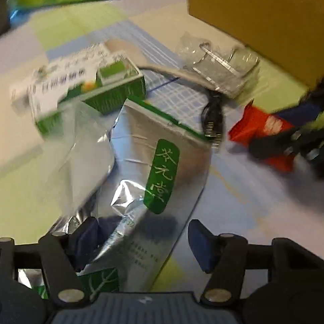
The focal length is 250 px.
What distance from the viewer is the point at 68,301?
5.6 centimetres

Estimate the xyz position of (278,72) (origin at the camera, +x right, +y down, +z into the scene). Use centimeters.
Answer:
(15.1, -11.4, 28.2)

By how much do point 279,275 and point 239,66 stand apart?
216 mm

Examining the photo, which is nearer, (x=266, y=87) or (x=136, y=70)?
(x=136, y=70)

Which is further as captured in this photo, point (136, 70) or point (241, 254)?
point (136, 70)

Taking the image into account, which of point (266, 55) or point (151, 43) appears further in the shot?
point (151, 43)

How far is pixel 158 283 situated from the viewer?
0.525ft

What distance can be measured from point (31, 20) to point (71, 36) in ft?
0.52

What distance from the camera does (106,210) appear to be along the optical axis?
136 millimetres

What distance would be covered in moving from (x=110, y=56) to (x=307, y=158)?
8.53 inches

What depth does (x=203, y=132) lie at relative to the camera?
0.723ft

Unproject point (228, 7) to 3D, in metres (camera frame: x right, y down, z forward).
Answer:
(0.094, -0.210, 0.287)

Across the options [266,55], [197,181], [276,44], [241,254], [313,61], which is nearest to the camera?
[241,254]

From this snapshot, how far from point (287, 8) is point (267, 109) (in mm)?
122

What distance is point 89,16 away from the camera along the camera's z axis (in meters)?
0.38

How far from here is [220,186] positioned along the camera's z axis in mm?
201

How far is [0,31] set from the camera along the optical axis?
36.3 centimetres

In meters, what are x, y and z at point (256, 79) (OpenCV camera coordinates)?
(0.115, -0.099, 0.274)

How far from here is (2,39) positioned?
14.30 inches

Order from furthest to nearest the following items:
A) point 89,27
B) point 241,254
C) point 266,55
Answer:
1. point 89,27
2. point 266,55
3. point 241,254

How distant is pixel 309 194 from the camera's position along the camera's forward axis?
0.627ft

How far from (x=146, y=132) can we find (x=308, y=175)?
15.2 cm
